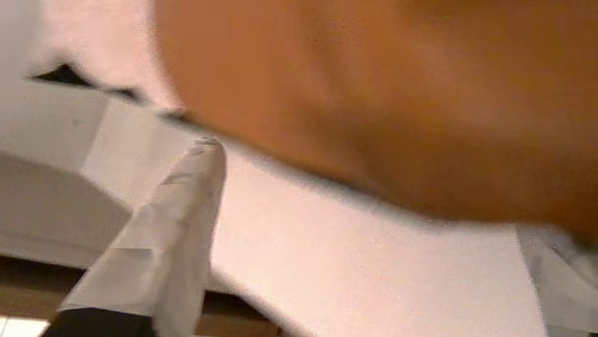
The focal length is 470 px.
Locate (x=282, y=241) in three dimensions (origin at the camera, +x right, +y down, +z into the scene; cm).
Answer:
(-0.8, 3.9, 24.8)

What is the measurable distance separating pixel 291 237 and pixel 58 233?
1.441 ft

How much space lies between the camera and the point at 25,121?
1.684 ft

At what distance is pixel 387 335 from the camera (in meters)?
0.185

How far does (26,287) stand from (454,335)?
2.229 ft

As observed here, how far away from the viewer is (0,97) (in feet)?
1.629

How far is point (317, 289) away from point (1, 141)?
43.8 cm

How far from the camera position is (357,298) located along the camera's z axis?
20.1cm

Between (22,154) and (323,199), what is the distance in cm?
42.3

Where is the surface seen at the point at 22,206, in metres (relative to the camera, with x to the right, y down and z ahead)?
(-0.312, 0.043, 0.545)

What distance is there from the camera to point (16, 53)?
49.8cm

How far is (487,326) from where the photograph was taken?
15.7 centimetres

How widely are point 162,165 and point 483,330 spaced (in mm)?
298

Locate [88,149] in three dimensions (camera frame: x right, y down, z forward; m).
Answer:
(-0.237, -0.021, 0.545)

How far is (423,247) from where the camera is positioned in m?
0.185

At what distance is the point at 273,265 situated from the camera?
247 millimetres

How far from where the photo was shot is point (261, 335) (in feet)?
3.116
